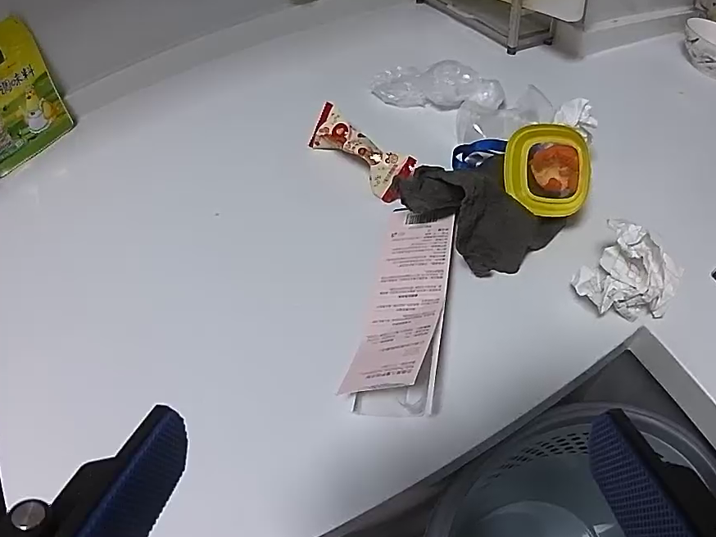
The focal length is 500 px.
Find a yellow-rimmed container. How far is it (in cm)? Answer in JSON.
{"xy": [545, 166], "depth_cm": 39.7}
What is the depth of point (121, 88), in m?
0.562
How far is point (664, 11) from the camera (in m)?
0.634
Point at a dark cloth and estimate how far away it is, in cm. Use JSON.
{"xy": [495, 229], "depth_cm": 36.4}
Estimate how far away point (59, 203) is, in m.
0.449
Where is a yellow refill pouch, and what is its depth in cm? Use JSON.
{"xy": [12, 106], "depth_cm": 46.5}
